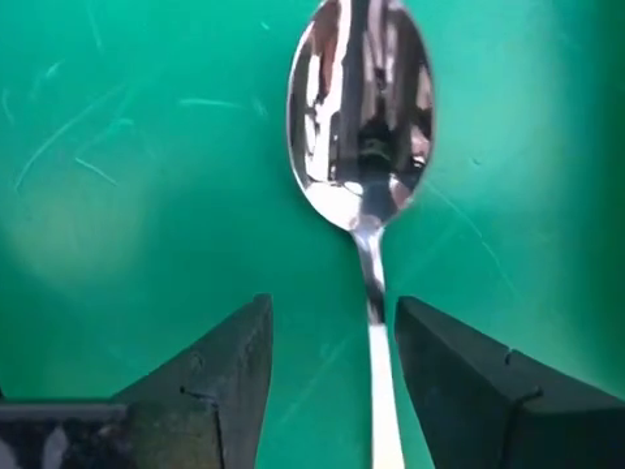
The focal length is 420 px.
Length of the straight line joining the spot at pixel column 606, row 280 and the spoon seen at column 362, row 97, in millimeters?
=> 89 millimeters
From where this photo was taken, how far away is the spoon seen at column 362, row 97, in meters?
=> 0.095 meters
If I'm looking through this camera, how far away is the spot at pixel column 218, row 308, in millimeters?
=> 130 millimeters
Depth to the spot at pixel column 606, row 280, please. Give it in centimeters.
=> 12.2 centimeters
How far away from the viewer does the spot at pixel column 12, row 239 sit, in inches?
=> 4.8 inches
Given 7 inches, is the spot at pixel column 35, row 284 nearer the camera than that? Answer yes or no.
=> yes
